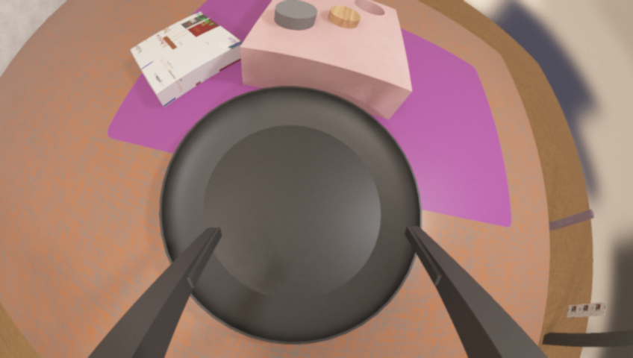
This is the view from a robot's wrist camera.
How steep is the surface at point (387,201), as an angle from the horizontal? 23 deg.
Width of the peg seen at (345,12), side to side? 3.5 cm.
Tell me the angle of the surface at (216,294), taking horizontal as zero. 33 deg.
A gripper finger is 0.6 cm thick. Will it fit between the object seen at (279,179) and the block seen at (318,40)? Yes.
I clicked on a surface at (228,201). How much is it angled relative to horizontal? 0 deg.
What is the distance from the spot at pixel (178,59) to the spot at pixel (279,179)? 16.8 cm.
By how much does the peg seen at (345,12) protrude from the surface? 1.1 cm.
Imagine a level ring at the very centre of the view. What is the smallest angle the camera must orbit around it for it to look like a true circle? 23 deg.
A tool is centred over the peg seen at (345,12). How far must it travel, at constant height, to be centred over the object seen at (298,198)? 20.0 cm.
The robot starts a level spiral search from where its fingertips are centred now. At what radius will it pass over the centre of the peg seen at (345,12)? 22.8 cm.
